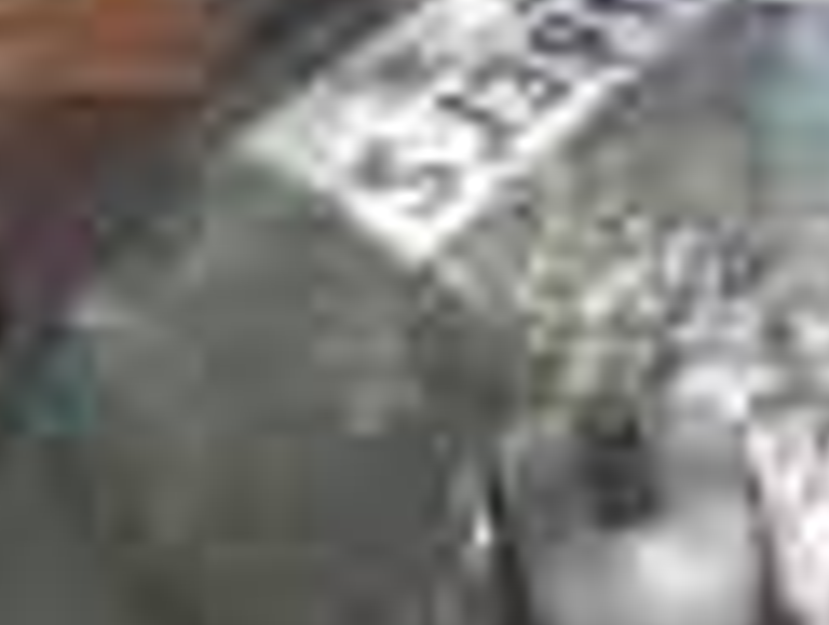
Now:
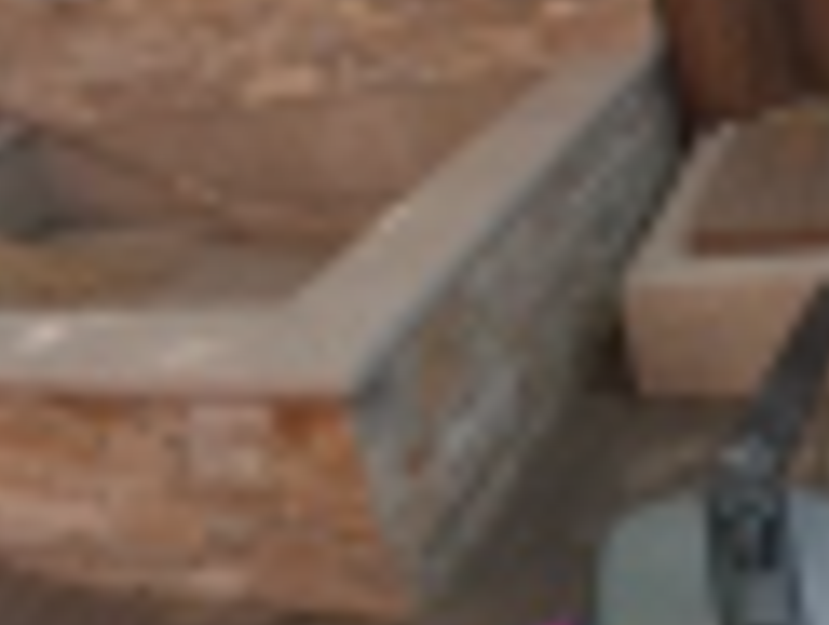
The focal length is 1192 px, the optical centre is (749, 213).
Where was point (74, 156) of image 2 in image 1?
out of view
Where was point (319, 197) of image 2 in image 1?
out of view
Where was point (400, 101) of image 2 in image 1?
out of view
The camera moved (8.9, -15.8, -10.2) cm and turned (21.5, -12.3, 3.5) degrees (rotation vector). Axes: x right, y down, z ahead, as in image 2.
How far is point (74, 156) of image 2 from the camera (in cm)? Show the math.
In image 1: out of view, so can't triangulate
Depth ≈ 373.9 cm
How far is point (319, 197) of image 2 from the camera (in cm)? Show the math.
In image 1: out of view, so can't triangulate
Depth ≈ 360.5 cm
